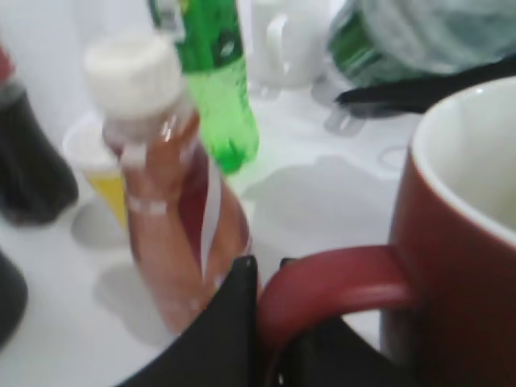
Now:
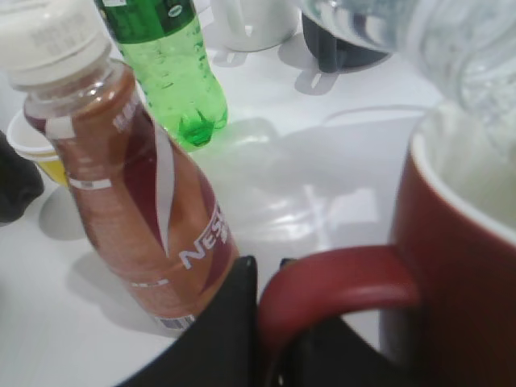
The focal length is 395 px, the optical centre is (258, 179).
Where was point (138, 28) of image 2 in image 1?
[192, 62]
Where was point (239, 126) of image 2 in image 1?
[268, 159]
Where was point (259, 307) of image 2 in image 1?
on the gripper
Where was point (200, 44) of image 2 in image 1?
[243, 80]
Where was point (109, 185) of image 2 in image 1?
[164, 209]
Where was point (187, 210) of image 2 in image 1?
[227, 238]
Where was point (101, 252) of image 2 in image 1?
[141, 269]
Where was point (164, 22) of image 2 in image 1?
[216, 59]
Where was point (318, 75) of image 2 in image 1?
[347, 118]
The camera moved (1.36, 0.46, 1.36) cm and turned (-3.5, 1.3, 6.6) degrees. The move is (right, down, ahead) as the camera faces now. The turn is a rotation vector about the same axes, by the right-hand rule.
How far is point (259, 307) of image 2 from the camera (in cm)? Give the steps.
Same point in image 1: it moves with the camera, so can't triangulate
Estimated depth ≈ 8.4 cm
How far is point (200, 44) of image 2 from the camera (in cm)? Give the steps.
Same point in image 1: (243, 80)
Lens distortion: small
With the camera's turn undone = (243, 80) rotated by (3.5, -1.3, -6.6) degrees = (221, 57)
Parallax in x = 221 − 200 = 21 px
Pixels from centre = 221 − 258 = -37 px
Depth = (focal length × move right − pixels from centre × move ahead) / parallax = (395 × 1.36 − (-37) × 1.36) / 21 = (537.2 − (-50.32)) / 21 = 587.52 / 21 = 28.0 cm
